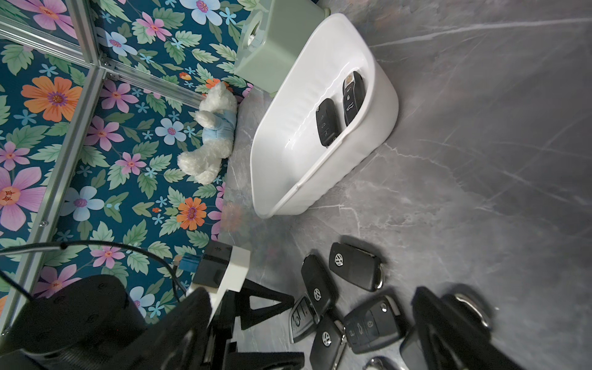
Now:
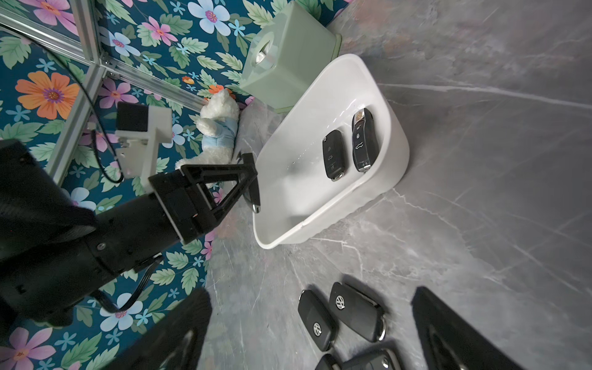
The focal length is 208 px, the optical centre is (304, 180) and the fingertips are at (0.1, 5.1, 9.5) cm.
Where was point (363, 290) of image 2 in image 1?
[361, 246]
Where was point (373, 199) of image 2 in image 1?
[367, 156]
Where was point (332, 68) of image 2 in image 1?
[320, 32]
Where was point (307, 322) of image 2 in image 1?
[308, 287]
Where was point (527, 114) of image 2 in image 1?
[510, 42]
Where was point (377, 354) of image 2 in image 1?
[376, 301]
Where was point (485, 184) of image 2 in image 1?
[473, 119]
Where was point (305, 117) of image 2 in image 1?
[297, 90]
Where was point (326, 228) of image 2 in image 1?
[323, 194]
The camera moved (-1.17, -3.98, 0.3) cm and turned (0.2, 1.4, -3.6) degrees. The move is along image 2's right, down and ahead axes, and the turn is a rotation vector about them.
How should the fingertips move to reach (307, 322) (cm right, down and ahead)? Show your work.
In image 1: (308, 287)
Lens distortion: small
With the camera's turn undone = (308, 287) rotated by (-0.2, -1.4, 3.6) degrees = (296, 288)
Parallax in y = 288 - 322 = -34 px
Pixels from centre = 288 - 180 = 108 px
Depth = (focal length × move down - pixels from centre × move ahead) / parallax = (208 × (-3.98) - 108 × 0.3) / (-34) = (-827.84 - 32.4) / (-34) = -860.24 / (-34) = 25.3 cm
Right of the camera ≈ 0.3 cm
Down from the camera ≈ 16.1 cm
From the fingertips = (right, down, depth) - fingertips = (0.3, 16.1, 25.3) - (0.1, 5.1, 9.5) = (0.2, 11.0, 15.8) cm
Would the fingertips close on that exact spot? no
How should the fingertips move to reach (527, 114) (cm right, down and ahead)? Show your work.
In image 1: (510, 42)
Lens distortion: small, but non-square pixels can throw off triangulation
Depth by eye ≈ 15.7 cm
Right of the camera ≈ 16.9 cm
Down from the camera ≈ -4.7 cm
From the fingertips = (right, down, depth) - fingertips = (16.9, -4.7, 15.7) - (0.1, 5.1, 9.5) = (16.8, -9.8, 6.2) cm
Would the fingertips close on that exact spot? no
